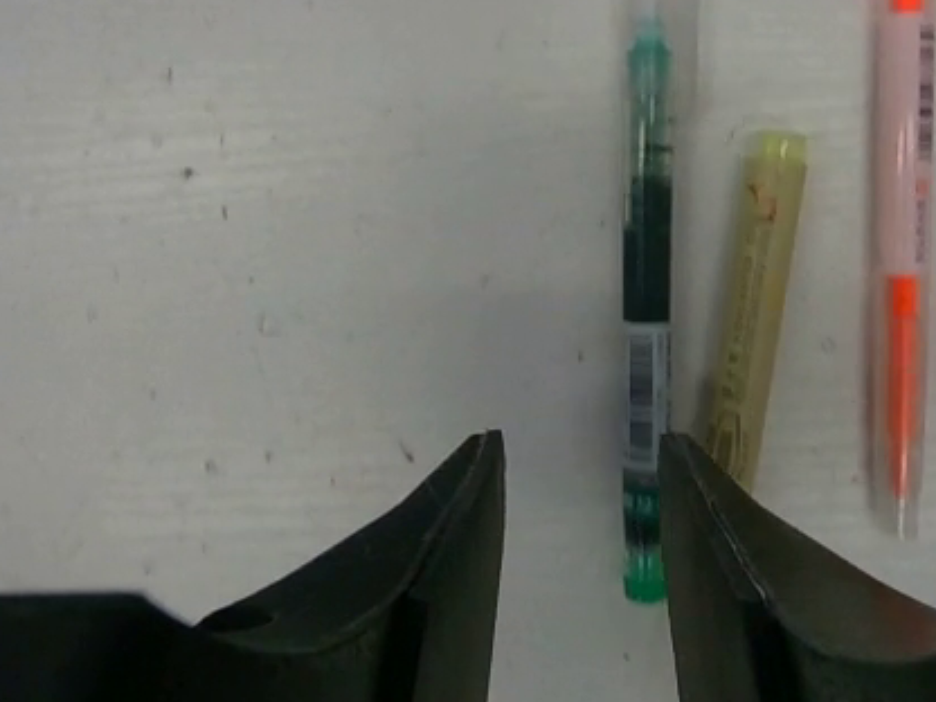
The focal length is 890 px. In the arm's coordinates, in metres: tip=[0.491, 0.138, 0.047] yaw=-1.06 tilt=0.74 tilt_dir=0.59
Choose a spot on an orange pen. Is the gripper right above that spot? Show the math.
Orange pen: pixel (907, 28)
Going straight down, the gripper lands at: (592, 371)
Error right in the picture ≈ 0.059 m
Error up in the picture ≈ 0.067 m
Picture right, in the arm's axes = (cos(yaw), sin(yaw)) = (cos(-1.06), sin(-1.06)) = (0.489, -0.872)
Picture up, in the arm's axes = (-sin(yaw), cos(yaw)) = (0.872, 0.489)
Move = error right · picture right + error up · picture up = 0.059 · (0.489, -0.872) + 0.067 · (0.872, 0.489) = (0.087, -0.019) m
New position = tip + move = (0.491, 0.138) + (0.087, -0.019) = (0.578, 0.119) m
Length of the move = √(0.087² + (-0.019)²) = 0.089 m
Lined up (within 0.02 m)? 0.089 ≥ 0.02, so no
